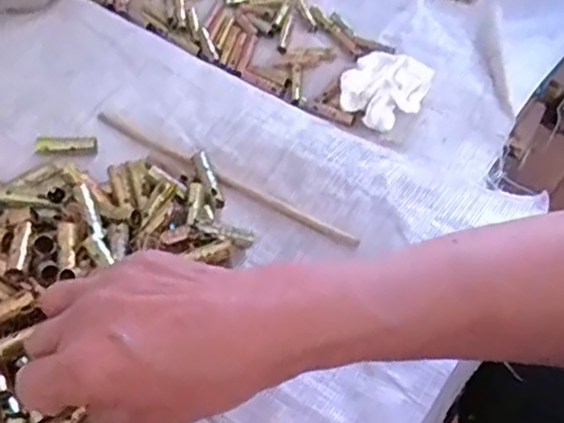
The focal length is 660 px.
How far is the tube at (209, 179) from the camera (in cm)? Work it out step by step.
Edges: (194, 153), (221, 208)
Actual span ≈ 4.1 cm
Apparent span = √((221 - 194)² + (208 - 153)²) = 61 px
Distance from the camera = focal length × actual span / apparent span = 660 × 4.1 / 61 = 44.4 cm
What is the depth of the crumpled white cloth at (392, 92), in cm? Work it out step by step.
Edges: (339, 83), (431, 83)
Actual span ≈ 7.0 cm
Apparent span = 431 - 339 = 92 px
Distance from the camera = focal length × actual span / apparent span = 660 × 7.0 / 92 = 50.2 cm
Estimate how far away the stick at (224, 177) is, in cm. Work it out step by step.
Edges: (98, 113), (355, 247)
Actual span ≈ 19.2 cm
Apparent span = √((355 - 98)² + (247 - 113)²) = 290 px
Distance from the camera = focal length × actual span / apparent span = 660 × 19.2 / 290 = 43.7 cm
